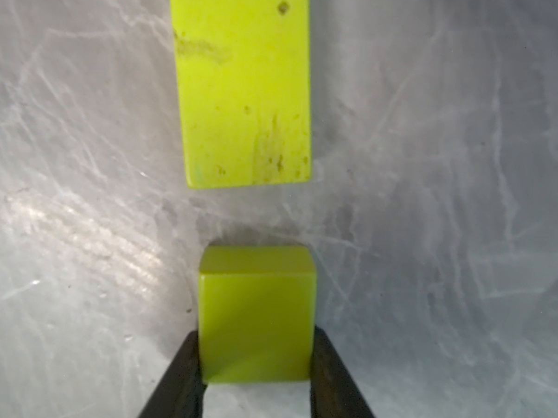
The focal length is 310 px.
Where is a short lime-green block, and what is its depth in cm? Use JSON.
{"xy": [256, 282], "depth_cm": 7.9}
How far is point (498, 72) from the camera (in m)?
0.085
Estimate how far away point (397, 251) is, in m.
0.094
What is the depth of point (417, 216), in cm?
9.2
